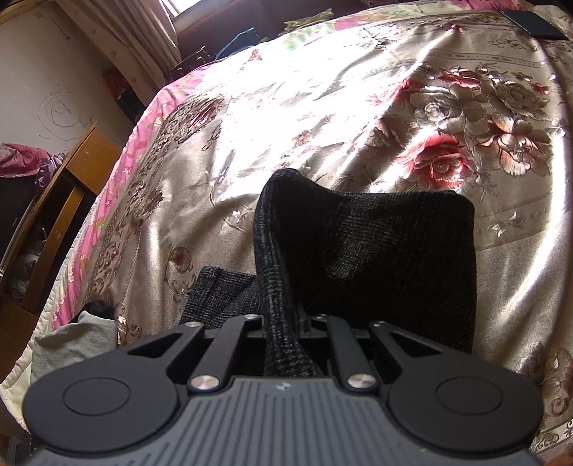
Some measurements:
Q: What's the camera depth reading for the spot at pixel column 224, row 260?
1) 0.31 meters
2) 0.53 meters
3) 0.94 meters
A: 1
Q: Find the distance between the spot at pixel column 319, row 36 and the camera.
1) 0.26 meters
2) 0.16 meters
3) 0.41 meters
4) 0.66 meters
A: 4
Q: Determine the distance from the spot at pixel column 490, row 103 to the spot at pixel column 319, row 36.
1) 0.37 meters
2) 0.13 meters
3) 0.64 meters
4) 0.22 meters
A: 3
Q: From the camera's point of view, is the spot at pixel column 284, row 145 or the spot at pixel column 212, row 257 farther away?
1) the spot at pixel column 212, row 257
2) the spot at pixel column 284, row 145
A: 2
